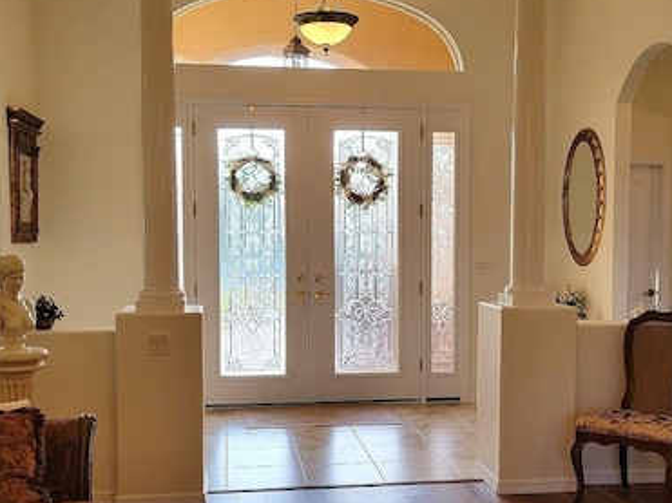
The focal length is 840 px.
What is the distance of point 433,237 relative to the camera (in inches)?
273

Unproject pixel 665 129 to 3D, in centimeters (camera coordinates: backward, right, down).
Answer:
(-725, 285, -106)

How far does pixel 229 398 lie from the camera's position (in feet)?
22.2

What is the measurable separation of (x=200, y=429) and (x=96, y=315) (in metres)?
2.49

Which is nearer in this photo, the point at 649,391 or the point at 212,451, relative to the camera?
the point at 649,391

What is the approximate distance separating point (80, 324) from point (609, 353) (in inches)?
155

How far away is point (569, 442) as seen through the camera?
4.58 m

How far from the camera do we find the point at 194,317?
171 inches

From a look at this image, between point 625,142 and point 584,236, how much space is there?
0.87m

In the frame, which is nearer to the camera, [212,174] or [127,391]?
[127,391]

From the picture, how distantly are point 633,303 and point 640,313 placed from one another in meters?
2.75

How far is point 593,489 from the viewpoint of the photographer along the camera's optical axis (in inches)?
181

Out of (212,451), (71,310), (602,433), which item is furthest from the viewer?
(71,310)

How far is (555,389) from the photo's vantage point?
4.56m

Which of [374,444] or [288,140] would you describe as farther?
[288,140]

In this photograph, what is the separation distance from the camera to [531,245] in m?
4.62

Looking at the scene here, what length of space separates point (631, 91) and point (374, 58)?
2.38 meters

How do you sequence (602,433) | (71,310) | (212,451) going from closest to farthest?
(602,433) < (212,451) < (71,310)

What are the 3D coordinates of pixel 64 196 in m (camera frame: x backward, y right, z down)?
(-6.48, -2.06, -0.42)

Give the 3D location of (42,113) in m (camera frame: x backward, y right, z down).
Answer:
(-6.44, -2.21, -1.04)

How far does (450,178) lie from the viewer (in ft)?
22.8

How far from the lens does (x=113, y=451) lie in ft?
14.4

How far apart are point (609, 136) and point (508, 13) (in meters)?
1.51
